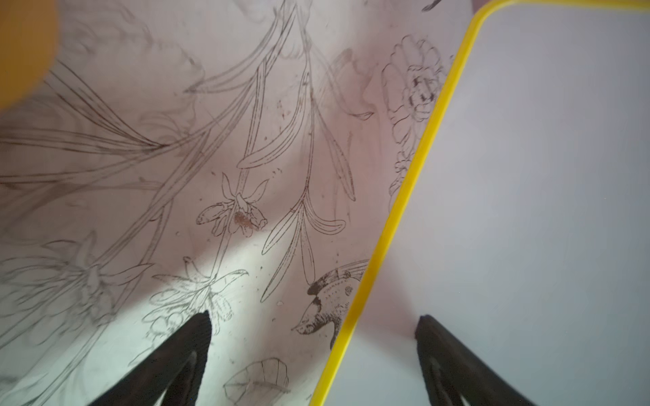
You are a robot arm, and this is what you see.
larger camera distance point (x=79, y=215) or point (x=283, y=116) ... point (x=283, y=116)
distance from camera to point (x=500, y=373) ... 0.10 m
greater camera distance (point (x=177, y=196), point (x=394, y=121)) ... point (x=394, y=121)
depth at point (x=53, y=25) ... 0.09 m
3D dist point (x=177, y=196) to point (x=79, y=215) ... 0.04 m
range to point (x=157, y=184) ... 0.12 m
